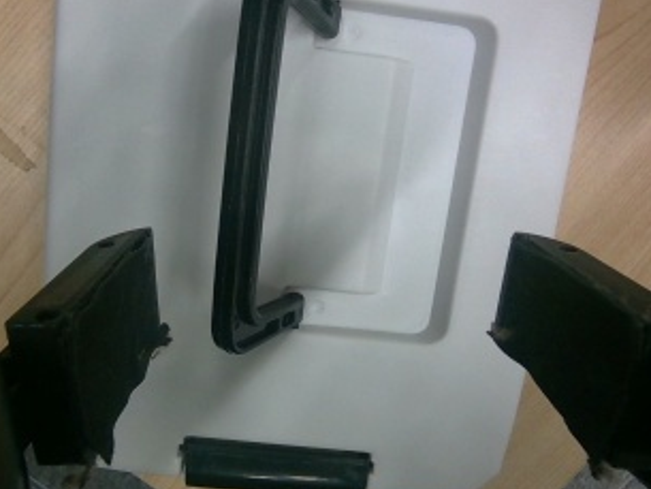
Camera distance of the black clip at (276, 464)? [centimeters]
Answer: 16.8 cm
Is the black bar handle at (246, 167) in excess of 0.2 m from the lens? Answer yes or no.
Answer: no
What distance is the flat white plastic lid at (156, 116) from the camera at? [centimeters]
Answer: 15.1 cm
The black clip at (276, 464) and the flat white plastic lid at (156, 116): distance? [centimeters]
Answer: 13.1 cm
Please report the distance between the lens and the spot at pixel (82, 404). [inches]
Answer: 2.6 in
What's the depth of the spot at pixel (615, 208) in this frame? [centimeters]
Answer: 19.9 cm
